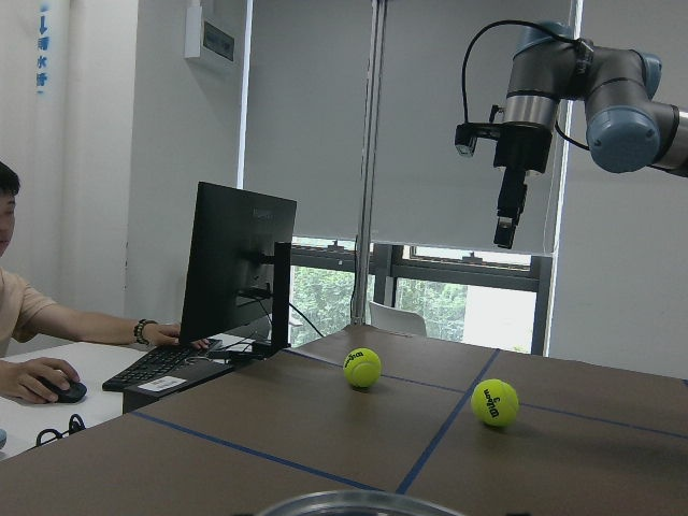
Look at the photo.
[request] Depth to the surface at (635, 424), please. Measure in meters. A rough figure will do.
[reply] 0.80 m
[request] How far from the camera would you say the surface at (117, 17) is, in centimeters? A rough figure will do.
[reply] 204 cm
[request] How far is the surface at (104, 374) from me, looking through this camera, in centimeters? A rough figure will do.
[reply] 115 cm
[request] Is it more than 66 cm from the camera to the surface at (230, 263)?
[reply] Yes
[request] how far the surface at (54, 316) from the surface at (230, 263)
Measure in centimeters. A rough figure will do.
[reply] 69 cm
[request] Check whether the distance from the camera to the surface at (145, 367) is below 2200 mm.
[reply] Yes
